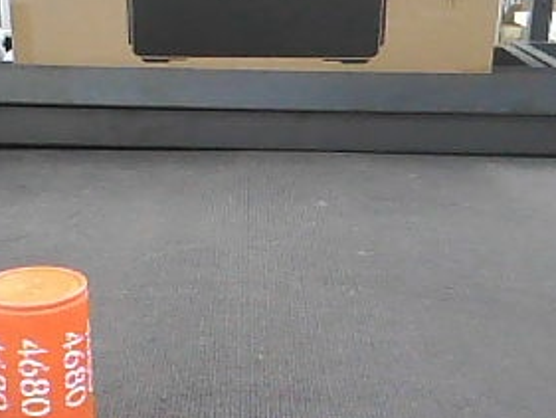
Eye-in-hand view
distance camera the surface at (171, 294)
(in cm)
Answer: About 60 cm.
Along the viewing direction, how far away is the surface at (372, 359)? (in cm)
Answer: About 53 cm.
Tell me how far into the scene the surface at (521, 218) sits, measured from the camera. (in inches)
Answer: About 30 in.
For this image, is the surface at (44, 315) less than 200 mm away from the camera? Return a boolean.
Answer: False
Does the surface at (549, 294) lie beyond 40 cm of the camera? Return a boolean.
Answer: True
